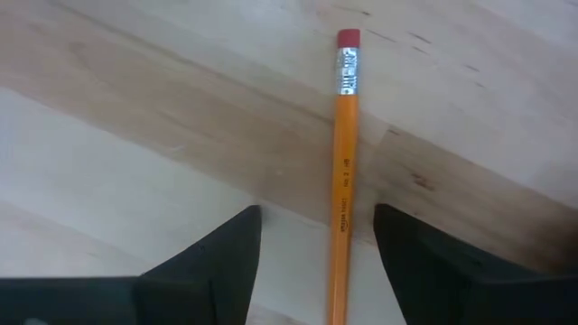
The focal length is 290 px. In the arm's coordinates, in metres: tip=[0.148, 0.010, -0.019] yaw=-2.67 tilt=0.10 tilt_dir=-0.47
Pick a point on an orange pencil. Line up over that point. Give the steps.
Orange pencil: at (348, 36)
Spot straight below the gripper: (318, 214)
Offset right in the picture ≈ 0.008 m
Offset up in the picture ≈ 0.061 m
Picture right, in the arm's axes = (cos(yaw), sin(yaw)) = (cos(-2.67), sin(-2.67)) = (-0.891, -0.454)
Picture up, in the arm's axes = (-sin(yaw), cos(yaw)) = (0.454, -0.891)
Move = offset right * picture right + offset up * picture up = 0.008 * (-0.891, -0.454) + 0.061 * (0.454, -0.891) = (0.021, -0.058) m
Target = tip + move = (0.148, 0.010) + (0.021, -0.058) = (0.169, -0.048) m
Distance to move = sqrt(0.021^2 + (-0.058)^2) = 0.062 m
Lined up already (within 0.02 m)? 0.062 >= 0.02, so no
